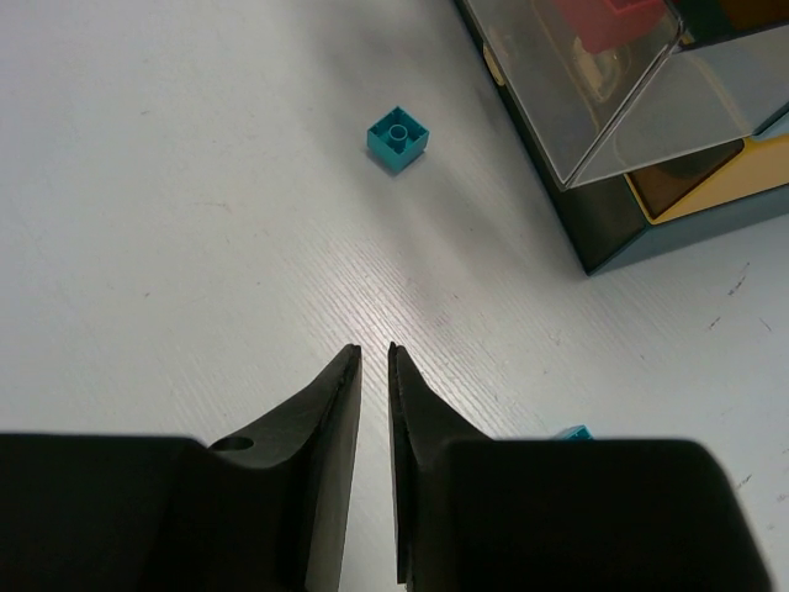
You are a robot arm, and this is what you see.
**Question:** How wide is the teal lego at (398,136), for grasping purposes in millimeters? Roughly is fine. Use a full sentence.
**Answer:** Side to side, the width of the teal lego at (398,136) is about 38mm.

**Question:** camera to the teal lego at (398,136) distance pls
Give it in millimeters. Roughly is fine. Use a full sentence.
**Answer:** From the lens, the teal lego at (398,136) is about 351mm away.

